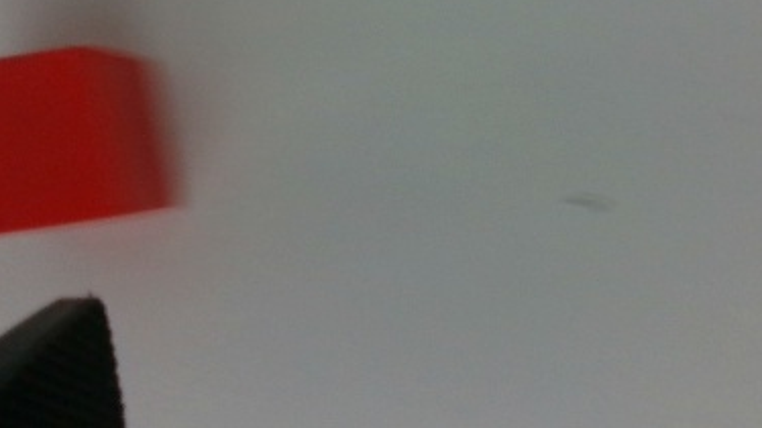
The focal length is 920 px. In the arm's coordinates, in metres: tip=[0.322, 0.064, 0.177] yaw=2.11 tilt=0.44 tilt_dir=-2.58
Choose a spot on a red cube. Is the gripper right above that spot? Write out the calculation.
Red cube: at (53, 141)
Going straight down, the gripper lands at: (459, 294)
Gap right in the image ≈ -0.114 m
Gap up in the image ≈ 0.045 m
Image right, in the arm's axes = (cos(yaw), sin(yaw)) = (cos(2.11), sin(2.11)) = (-0.513, 0.858)
Image up, in the arm's axes = (-sin(yaw), cos(yaw)) = (-0.858, -0.513)
Move = gap right · image right + gap up · image up = -0.114 · (-0.513, 0.858) + 0.045 · (-0.858, -0.513) = (0.020, -0.121) m
New position = tip + move = (0.322, 0.064) + (0.020, -0.121) = (0.342, -0.057) m
Distance to move = √(0.020² + (-0.121)²) = 0.123 m
Lined up (within 0.02 m)? 0.123 ≥ 0.02, so no
